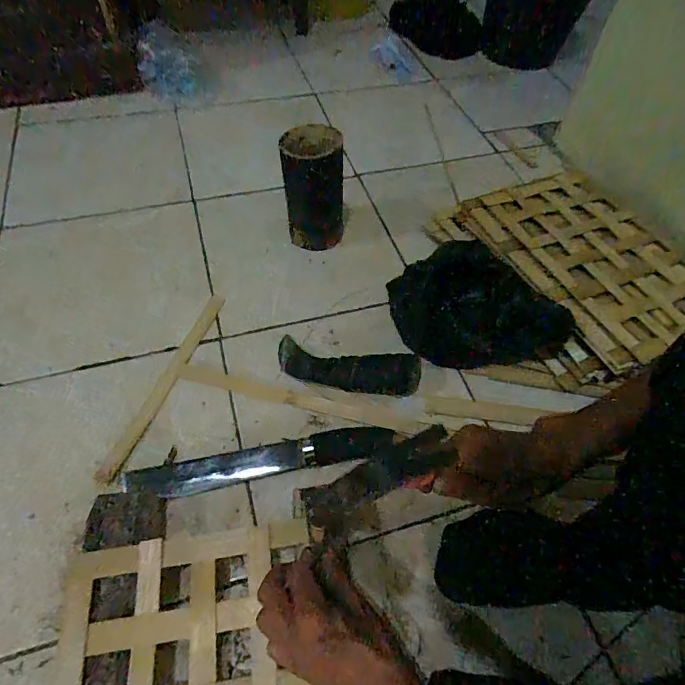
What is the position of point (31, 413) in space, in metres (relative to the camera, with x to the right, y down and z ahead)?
(-0.372, 0.085, 0.532)

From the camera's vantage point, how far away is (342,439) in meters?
0.517

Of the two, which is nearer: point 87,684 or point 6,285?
point 87,684

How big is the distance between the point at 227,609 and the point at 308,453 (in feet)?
0.564

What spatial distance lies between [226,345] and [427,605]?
38.1 cm

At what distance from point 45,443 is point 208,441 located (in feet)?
0.616

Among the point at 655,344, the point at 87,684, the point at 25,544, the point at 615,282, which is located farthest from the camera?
the point at 615,282

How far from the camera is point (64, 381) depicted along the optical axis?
558mm

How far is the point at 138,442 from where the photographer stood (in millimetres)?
522

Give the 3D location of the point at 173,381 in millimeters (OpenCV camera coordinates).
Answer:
(-213, 50, 561)

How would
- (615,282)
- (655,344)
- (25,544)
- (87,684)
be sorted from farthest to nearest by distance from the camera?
(615,282), (655,344), (25,544), (87,684)

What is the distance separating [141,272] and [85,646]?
0.468 metres

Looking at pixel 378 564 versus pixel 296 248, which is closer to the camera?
pixel 378 564

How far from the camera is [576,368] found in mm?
580

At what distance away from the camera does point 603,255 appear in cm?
66.3

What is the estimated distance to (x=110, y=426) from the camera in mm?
531

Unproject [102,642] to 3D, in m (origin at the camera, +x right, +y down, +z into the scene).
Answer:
(-0.198, 0.248, 0.367)

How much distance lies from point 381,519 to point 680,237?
62.9 cm

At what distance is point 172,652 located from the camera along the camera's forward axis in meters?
0.371

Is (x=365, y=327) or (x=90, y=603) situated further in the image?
(x=365, y=327)

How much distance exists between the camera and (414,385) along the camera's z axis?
56.7 cm

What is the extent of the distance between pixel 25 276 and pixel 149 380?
0.258m

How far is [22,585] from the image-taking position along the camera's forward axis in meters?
0.425
